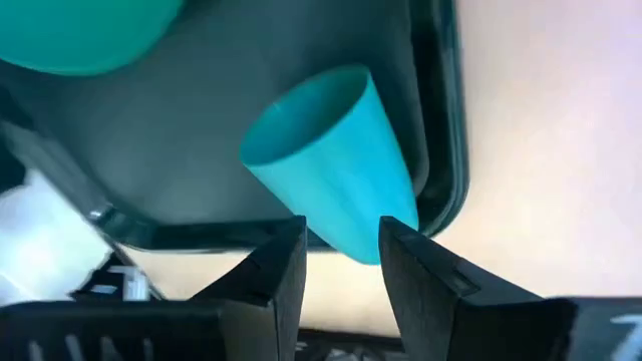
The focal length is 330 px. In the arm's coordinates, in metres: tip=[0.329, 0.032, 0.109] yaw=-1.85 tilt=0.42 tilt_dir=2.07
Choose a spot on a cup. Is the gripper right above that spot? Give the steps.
Cup: at (339, 153)
Going straight down, the gripper lands at: (382, 138)
Error right in the image ≈ -0.016 m
Error up in the image ≈ -0.002 m
Image right, in the arm's axes = (cos(yaw), sin(yaw)) = (cos(-1.85), sin(-1.85)) = (-0.276, -0.961)
Image up, in the arm's axes = (-sin(yaw), cos(yaw)) = (0.961, -0.276)
Move = error right × image right + error up × image up = -0.016 × (-0.276, -0.961) + (-0.002) × (0.961, -0.276) = (0.002, 0.016) m
New position = tip + move = (0.329, 0.032) + (0.002, 0.016) = (0.331, 0.048) m
Distance to move = √(0.002² + 0.016²) = 0.016 m
Lined up (within 0.02 m)? 0.016 < 0.02, so yes
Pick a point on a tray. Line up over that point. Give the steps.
Tray: at (125, 144)
Going straight down, the gripper lands at: (382, 138)
Error right in the image ≈ -0.215 m
Error up in the image ≈ -0.063 m
Image right, in the arm's axes = (cos(yaw), sin(yaw)) = (cos(-1.85), sin(-1.85)) = (-0.276, -0.961)
Image up, in the arm's axes = (-sin(yaw), cos(yaw)) = (0.961, -0.276)
Move = error right × image right + error up × image up = -0.215 × (-0.276, -0.961) + (-0.063) × (0.961, -0.276) = (-0.001, 0.224) m
New position = tip + move = (0.329, 0.032) + (-0.001, 0.224) = (0.328, 0.256) m
Distance to move = √((-0.001)² + 0.224²) = 0.224 m
Lined up before the move (within 0.02 m)? 0.224 ≥ 0.02, so no
